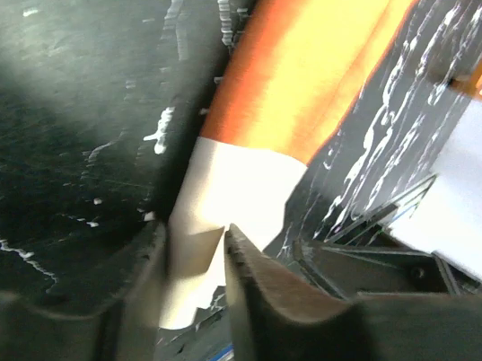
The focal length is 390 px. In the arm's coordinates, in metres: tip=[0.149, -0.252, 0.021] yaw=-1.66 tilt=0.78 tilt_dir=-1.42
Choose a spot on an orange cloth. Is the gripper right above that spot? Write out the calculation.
Orange cloth: pixel (333, 7)
Going straight down, the gripper lands at: (192, 228)
Gap right in the image ≈ 0.059 m
Gap up in the image ≈ 0.072 m
Image right, in the arm's axes = (cos(yaw), sin(yaw)) = (cos(-1.66), sin(-1.66)) = (-0.089, -0.996)
Image up, in the arm's axes = (-sin(yaw), cos(yaw)) = (0.996, -0.089)
Move = gap right × image right + gap up × image up = 0.059 × (-0.089, -0.996) + 0.072 × (0.996, -0.089) = (0.066, -0.065) m
Goal = tip + move = (0.149, -0.252) + (0.066, -0.065) = (0.215, -0.317) m
Length of the move = √(0.066² + (-0.065)²) = 0.093 m
Lined up (within 0.02 m)? 0.093 ≥ 0.02, so no
